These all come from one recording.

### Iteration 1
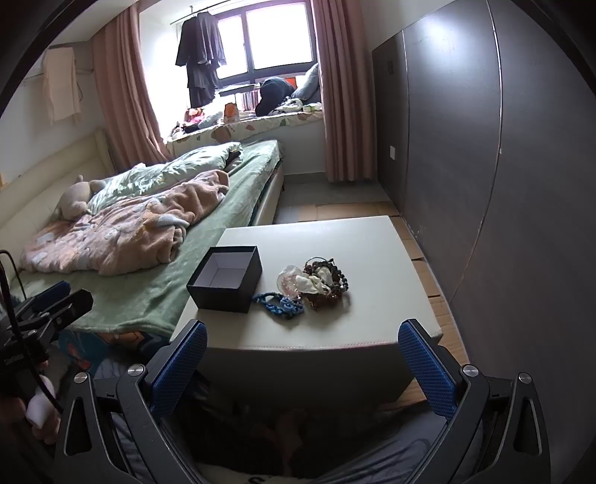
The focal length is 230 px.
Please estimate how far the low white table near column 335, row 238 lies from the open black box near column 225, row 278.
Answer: Just about 0.258 m.

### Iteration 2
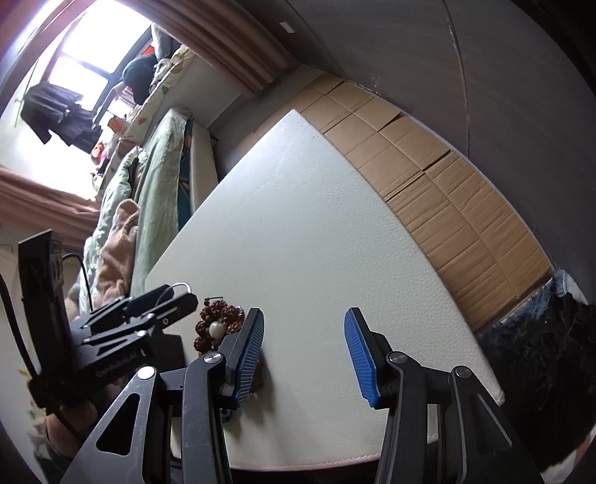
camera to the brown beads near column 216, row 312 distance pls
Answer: Its depth is about 0.210 m.
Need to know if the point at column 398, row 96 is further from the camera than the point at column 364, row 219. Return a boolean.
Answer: True
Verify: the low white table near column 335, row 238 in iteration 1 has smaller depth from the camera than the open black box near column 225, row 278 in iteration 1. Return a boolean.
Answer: False
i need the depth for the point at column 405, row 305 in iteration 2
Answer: It's 0.130 m away.
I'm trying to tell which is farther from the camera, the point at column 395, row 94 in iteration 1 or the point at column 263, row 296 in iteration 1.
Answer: The point at column 395, row 94 in iteration 1 lies farther out.
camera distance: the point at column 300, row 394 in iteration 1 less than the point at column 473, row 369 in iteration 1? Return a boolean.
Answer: False
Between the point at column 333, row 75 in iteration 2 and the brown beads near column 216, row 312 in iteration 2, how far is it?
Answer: Looks like 1.319 m.
